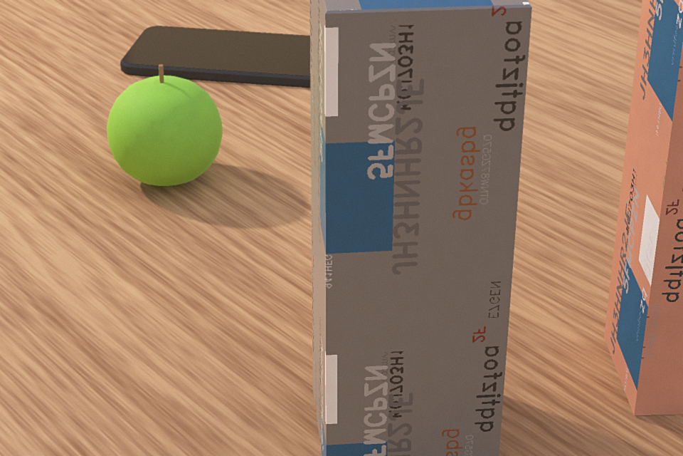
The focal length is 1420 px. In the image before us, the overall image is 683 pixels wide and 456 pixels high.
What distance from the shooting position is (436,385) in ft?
1.824

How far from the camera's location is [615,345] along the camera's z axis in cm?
64.8

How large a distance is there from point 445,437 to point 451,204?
10.7cm

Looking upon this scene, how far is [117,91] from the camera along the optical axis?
36.18 inches

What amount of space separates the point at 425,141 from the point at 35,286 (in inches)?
11.14

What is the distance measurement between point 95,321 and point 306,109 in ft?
0.864

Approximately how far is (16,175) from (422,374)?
0.353 meters

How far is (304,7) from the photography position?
3.456 ft

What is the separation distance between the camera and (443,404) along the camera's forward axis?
561 millimetres

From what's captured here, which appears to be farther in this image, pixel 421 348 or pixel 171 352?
pixel 171 352

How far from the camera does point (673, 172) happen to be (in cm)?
56.0

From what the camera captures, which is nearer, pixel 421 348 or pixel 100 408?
pixel 421 348

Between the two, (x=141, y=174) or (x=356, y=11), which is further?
(x=141, y=174)

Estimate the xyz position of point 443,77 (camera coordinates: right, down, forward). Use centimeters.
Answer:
(3.5, -5.2, 49.1)

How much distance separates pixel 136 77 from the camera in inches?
36.98

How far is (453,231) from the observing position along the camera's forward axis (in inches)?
20.56

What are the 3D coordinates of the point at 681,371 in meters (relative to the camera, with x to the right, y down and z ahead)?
(0.146, 0.062, 0.607)
